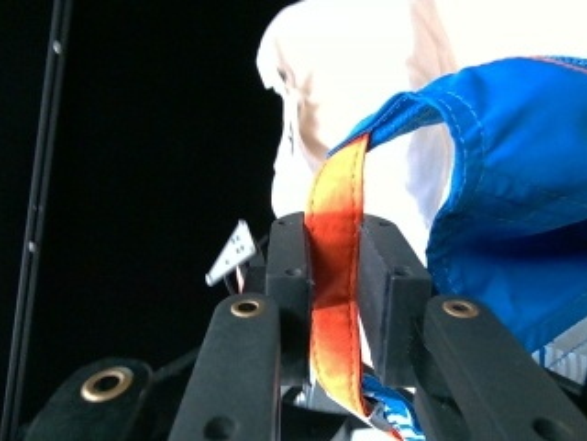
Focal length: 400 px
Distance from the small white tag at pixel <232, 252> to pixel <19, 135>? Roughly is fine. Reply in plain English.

About 85cm, straight-line.

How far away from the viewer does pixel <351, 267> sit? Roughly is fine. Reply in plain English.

11cm.

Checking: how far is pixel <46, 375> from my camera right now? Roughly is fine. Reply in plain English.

The depth is 109cm.

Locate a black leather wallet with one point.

No black leather wallet in view, so I can't say.

